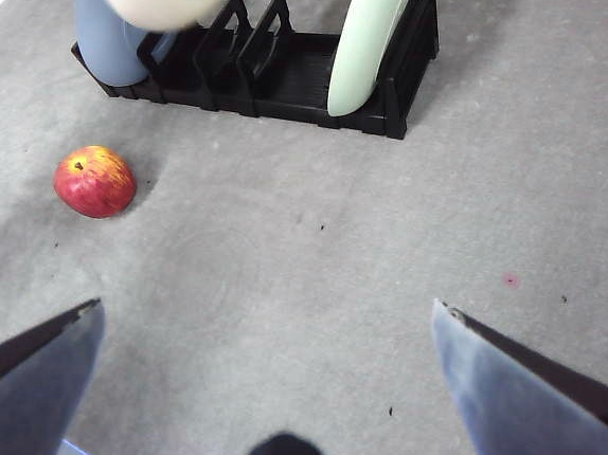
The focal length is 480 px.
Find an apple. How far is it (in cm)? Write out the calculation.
Position in the image: (93, 181)
Edges: (68, 156), (122, 209)
Apparent span = √((122 - 68)² + (209 - 156)²) = 76 px
Physical span ≈ 7.6 cm
Distance from the camera = focal length · physical span / apparent span = 480 · 7.6 / 76 = 48.0 cm
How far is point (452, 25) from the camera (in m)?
0.51
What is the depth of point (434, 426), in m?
0.33
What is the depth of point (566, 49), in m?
0.45
